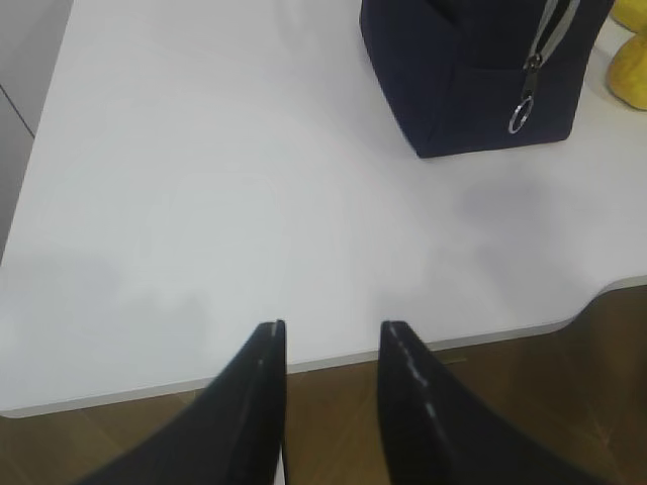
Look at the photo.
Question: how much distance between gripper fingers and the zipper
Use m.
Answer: 0.333 metres

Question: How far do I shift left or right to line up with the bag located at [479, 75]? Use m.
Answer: 0.113 metres to the right

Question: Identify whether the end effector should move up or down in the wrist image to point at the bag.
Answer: up

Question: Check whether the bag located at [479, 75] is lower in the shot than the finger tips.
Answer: no

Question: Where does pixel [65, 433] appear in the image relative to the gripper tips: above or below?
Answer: below

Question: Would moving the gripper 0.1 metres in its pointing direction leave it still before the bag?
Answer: yes

